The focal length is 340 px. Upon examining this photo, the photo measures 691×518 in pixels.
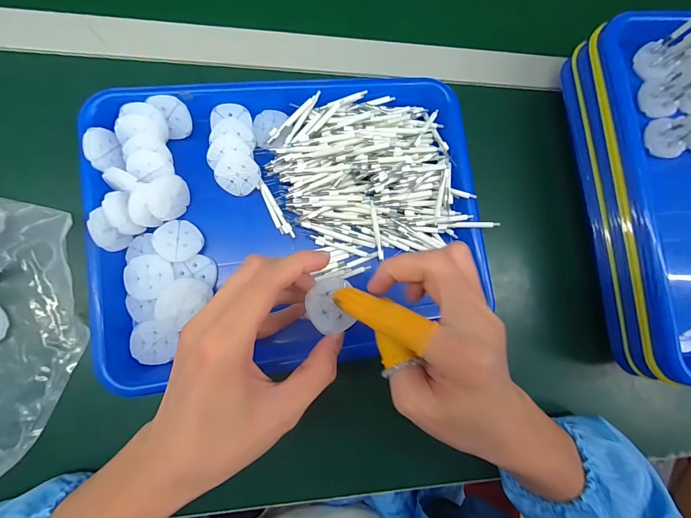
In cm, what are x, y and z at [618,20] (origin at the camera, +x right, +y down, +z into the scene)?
(24.0, -21.0, 29.9)

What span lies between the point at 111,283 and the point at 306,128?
0.205 metres

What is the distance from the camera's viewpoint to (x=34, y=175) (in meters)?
0.289

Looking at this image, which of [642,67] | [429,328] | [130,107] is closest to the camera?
[429,328]

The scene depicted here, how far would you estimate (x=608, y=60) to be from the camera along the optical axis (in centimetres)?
30.1

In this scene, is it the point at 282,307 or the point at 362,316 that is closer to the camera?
the point at 362,316

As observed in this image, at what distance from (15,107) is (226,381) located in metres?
0.316

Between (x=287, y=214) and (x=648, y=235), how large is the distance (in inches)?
12.12

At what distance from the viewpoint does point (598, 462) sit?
0.255 metres

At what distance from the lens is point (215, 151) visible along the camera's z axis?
288mm

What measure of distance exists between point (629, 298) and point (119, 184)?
1.452 feet

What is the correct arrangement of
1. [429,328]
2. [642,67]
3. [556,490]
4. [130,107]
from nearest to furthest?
[429,328] → [556,490] → [130,107] → [642,67]

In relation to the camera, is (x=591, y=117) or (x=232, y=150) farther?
(x=591, y=117)

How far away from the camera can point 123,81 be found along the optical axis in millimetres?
322

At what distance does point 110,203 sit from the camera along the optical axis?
26.0 cm

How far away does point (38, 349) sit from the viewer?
0.890ft

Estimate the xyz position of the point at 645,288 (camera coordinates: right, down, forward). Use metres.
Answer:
(0.256, 0.025, 0.289)

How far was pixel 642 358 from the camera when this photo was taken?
0.974 feet

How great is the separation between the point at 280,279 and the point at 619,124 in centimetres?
32.3

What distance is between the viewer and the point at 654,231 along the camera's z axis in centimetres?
28.3

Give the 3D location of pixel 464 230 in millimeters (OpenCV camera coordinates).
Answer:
(114, -27, 323)

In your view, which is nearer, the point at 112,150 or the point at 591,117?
the point at 112,150

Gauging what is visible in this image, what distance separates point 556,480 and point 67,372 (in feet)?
1.222
